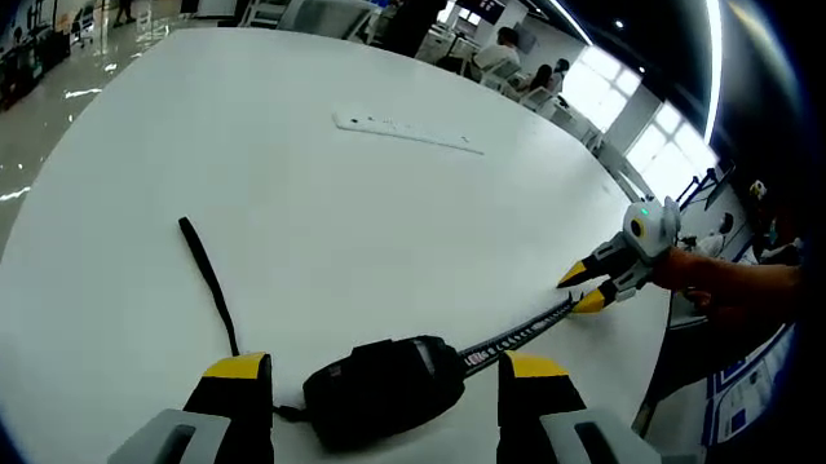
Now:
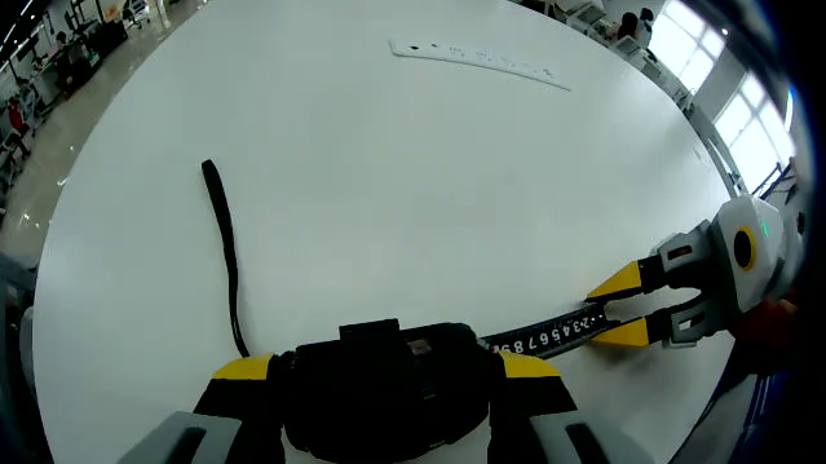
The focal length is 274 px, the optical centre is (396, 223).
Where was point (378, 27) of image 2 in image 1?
[321, 97]
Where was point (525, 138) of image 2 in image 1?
[448, 202]
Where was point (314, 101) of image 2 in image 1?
[275, 170]
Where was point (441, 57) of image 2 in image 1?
[378, 131]
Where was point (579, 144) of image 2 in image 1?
[493, 201]
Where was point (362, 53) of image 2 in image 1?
[311, 124]
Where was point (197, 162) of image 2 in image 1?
[172, 218]
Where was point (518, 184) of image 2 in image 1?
[446, 241]
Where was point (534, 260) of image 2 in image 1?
[465, 298]
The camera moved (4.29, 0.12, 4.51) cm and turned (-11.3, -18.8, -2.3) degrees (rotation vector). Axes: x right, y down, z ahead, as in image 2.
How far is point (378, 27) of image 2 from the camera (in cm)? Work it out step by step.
Match in image 1: (321, 97)
Lens distortion: too large to triangulate
Depth by eye ≈ 32.9 cm
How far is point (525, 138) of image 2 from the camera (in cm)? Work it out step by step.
Match in image 1: (448, 202)
Lens distortion: too large to triangulate
Depth by eye ≈ 24.8 cm
